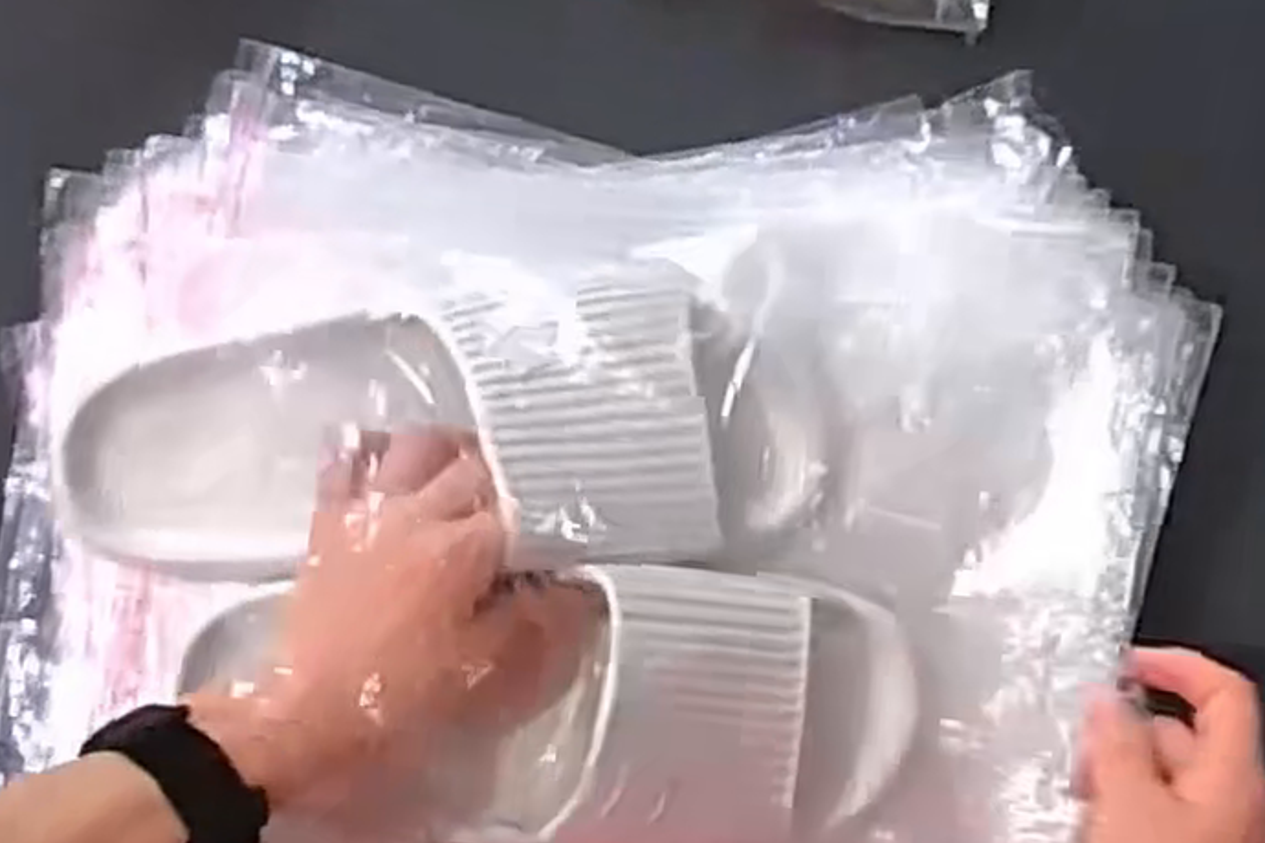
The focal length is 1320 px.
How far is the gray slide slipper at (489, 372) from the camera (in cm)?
47.2
